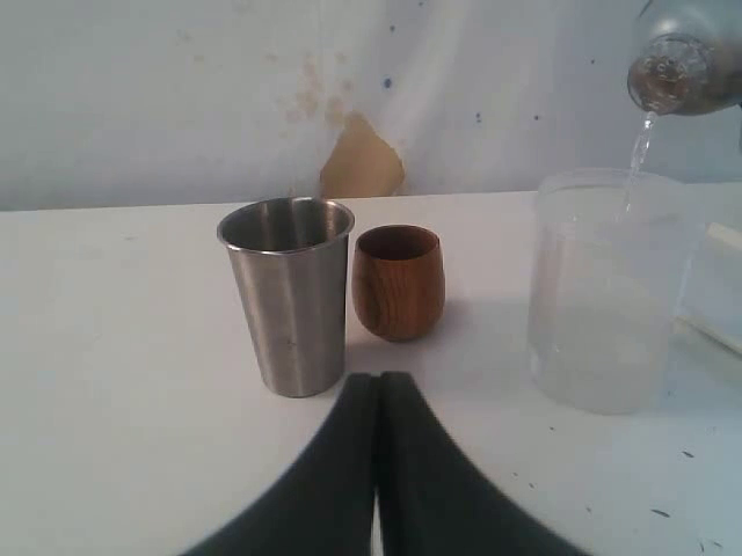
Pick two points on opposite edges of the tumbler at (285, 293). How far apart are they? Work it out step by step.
True size: about 14.1 cm
Edges: (285, 198), (285, 396)
Size in the image = 396 - 198 = 198 px
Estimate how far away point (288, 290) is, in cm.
34.6
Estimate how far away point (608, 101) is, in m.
0.707
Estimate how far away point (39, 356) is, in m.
0.460
